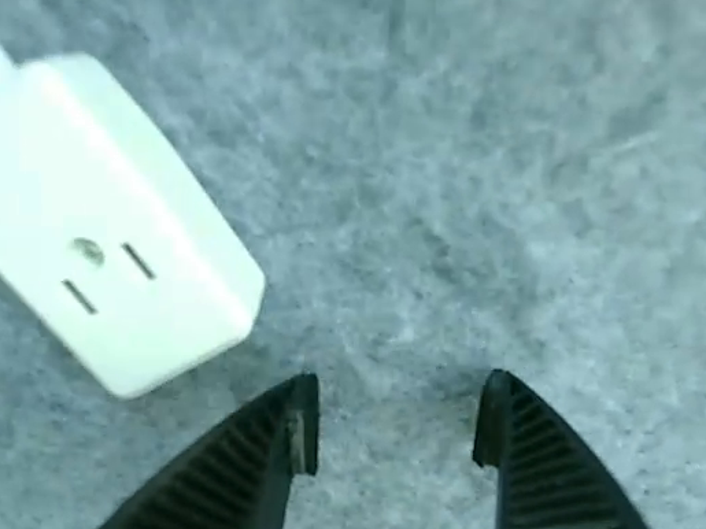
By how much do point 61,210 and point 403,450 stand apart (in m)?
0.082

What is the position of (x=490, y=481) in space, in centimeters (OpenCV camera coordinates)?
(3.0, 4.8, 13.5)

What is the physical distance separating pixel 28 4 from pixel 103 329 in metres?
0.052

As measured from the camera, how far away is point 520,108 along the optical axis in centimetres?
10.5

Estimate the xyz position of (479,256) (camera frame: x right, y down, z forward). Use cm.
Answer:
(2.4, -0.1, 11.5)

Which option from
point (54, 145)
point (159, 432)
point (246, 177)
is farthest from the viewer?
point (159, 432)

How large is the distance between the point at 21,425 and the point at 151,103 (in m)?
0.074

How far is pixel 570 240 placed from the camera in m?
0.113

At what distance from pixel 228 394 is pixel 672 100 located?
9.8 cm

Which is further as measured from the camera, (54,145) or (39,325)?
(39,325)

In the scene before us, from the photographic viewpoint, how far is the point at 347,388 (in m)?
0.126

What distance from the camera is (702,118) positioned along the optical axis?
10.5cm

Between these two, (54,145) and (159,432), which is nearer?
(54,145)

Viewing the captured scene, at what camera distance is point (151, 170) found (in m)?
0.095

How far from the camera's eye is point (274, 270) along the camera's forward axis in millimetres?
116

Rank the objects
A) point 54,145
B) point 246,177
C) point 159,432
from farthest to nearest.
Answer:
point 159,432 > point 246,177 > point 54,145

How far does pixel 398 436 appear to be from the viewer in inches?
5.12

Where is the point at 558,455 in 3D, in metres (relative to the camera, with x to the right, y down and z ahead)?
(0.032, 0.030, 0.097)

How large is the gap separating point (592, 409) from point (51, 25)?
4.80 inches

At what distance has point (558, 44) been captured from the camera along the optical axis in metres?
0.101

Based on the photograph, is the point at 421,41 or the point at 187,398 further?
the point at 187,398

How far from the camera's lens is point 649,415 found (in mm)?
128

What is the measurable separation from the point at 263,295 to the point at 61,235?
0.038m
